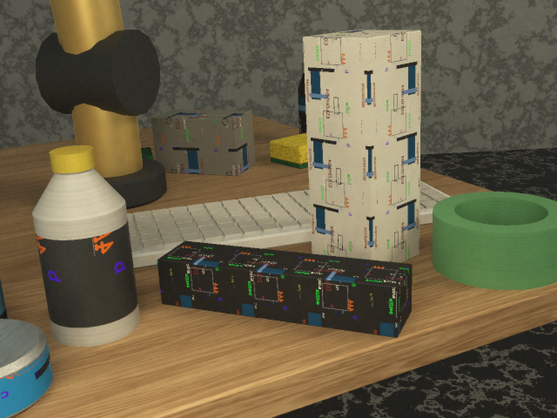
(1) distance from camera to the bottle at (85,252)?
Solution: About 49.1cm from the camera.
(2) quick q: the spot at (210,296) under 80cm from the cam?
Solution: yes
(3) What depth does the camera see the box at (289,286) at?
Solution: That's 52.0cm.
(4) Who's farther from the camera here, the spot at (10,356) or the spot at (211,123)?
Solution: The spot at (211,123) is the more distant one.
(5) Find the distance between the spot at (239,151) and the camera.
Solution: Roughly 94.2cm from the viewpoint.
(6) Estimate the true distance between the box at (289,286) and the bottle at (85,252).
Solution: Around 14.6cm.
(7) Has the spot at (244,292) got more than 34cm of space between it and the camera?
Solution: yes
